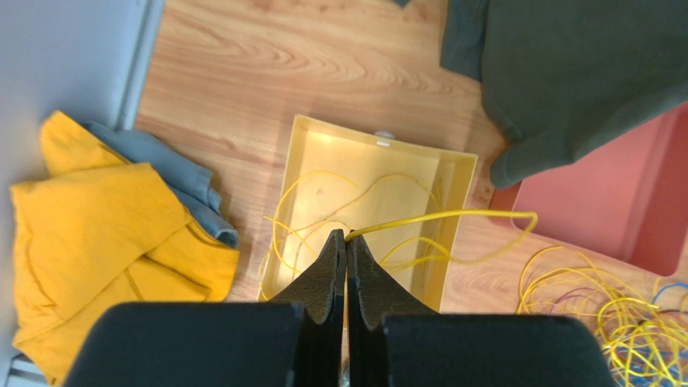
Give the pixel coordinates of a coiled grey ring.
The camera can't see the coiled grey ring from here.
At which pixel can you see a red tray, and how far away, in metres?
(x=597, y=201), 0.407 meters
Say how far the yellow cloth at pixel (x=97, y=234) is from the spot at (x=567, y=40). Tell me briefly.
The yellow cloth at pixel (x=97, y=234) and the spot at (x=567, y=40) are 0.439 meters apart.
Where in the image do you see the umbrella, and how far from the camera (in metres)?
I don't see the umbrella anywhere in the frame.
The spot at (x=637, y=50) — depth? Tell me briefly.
The spot at (x=637, y=50) sits 0.221 meters from the camera.
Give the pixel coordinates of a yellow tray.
(x=380, y=144)
